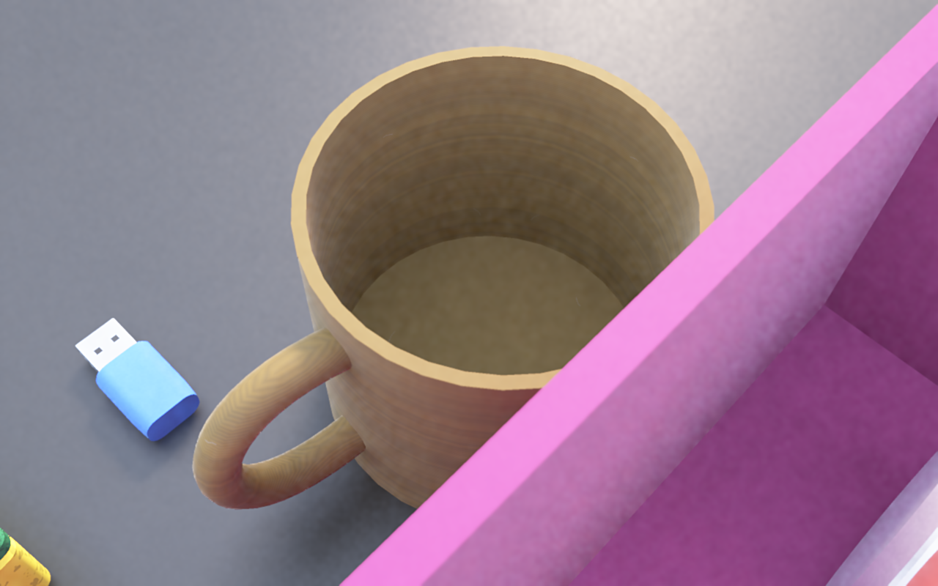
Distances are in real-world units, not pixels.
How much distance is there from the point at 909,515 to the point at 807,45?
0.20 metres

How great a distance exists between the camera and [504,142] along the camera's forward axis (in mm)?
261

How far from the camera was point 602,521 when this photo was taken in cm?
22.0

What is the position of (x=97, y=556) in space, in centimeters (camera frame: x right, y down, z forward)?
(-9.0, 6.4, 25.0)

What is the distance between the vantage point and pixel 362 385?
0.701ft

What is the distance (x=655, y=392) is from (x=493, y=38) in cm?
20.2

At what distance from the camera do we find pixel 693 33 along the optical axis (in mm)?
346

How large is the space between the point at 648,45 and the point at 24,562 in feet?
0.79

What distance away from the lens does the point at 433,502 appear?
0.13 metres

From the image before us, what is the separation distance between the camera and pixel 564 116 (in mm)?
248

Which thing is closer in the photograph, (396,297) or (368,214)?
(368,214)

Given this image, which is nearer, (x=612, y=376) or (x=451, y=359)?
(x=612, y=376)

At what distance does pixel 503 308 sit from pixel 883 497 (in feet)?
0.35

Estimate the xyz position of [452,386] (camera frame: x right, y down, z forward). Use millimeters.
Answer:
(-3, 17, 193)

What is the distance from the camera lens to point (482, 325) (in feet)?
0.92

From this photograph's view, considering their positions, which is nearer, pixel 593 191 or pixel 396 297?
pixel 593 191

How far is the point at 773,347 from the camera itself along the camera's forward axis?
259mm
